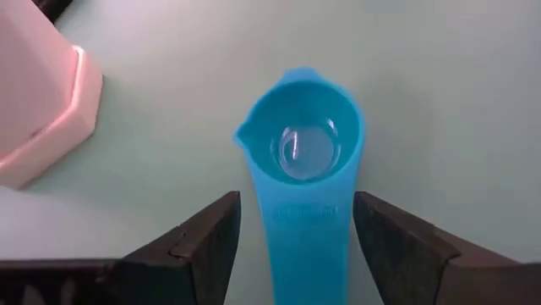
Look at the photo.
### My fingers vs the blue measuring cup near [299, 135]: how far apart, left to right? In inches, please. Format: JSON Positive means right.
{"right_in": 0.2}

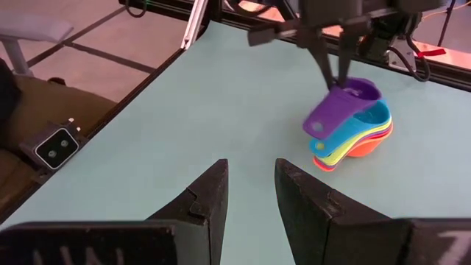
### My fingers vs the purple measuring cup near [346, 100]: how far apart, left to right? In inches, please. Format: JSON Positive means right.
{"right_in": 4.6}

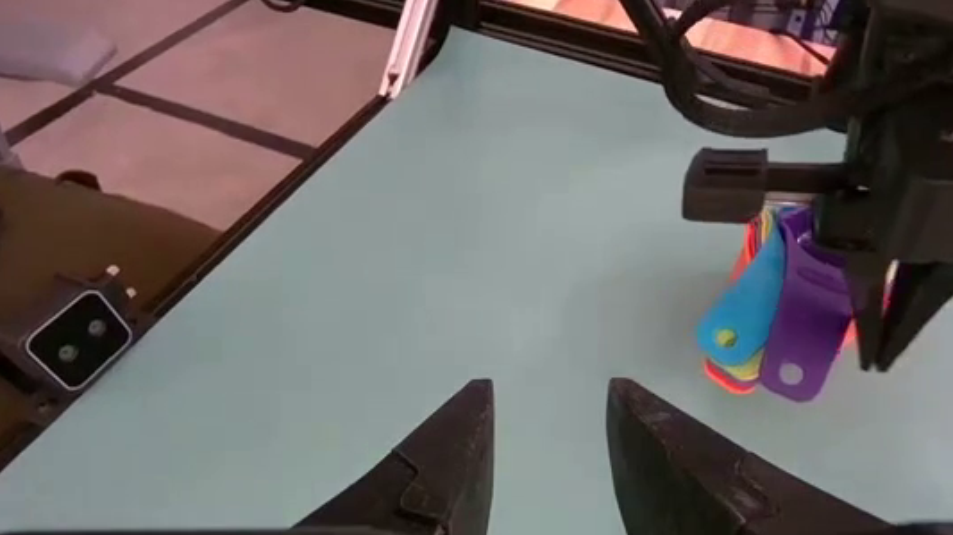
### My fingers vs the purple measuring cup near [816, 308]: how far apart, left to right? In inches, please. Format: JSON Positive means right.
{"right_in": 5.5}

